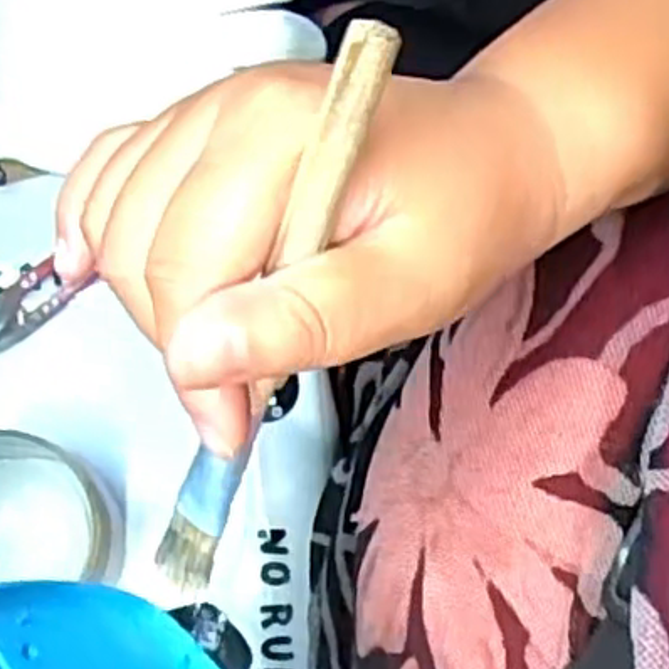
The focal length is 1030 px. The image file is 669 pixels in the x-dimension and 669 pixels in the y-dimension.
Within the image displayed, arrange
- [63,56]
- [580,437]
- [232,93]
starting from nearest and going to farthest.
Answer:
[232,93] < [580,437] < [63,56]

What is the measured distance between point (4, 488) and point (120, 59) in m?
0.22

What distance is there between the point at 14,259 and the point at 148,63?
4.77 inches

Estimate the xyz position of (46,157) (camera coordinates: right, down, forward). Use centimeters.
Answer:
(-13.8, -8.5, 49.6)

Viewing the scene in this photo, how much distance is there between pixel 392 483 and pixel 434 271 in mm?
128

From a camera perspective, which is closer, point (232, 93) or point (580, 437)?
point (232, 93)

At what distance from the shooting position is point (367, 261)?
0.712 feet

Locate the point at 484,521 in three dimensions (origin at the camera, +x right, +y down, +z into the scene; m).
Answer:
(0.044, 0.055, 0.298)

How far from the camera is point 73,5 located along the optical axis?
1.692 feet

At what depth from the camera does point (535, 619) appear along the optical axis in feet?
0.91

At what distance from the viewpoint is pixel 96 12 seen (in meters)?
0.52

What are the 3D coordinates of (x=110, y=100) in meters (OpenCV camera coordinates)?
(-0.109, -0.113, 0.503)

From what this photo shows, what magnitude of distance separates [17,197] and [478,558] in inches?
12.06

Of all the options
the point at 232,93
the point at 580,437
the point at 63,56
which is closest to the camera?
the point at 232,93

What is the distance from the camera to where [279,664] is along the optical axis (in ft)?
1.43

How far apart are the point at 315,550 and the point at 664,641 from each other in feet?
0.83

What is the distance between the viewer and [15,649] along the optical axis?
24.4 centimetres

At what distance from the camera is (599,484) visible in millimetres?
278

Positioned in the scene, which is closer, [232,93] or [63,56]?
[232,93]

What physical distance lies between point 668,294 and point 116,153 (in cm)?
15.9

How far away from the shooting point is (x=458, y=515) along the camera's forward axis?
1.005 ft

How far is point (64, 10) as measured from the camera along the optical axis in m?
0.52
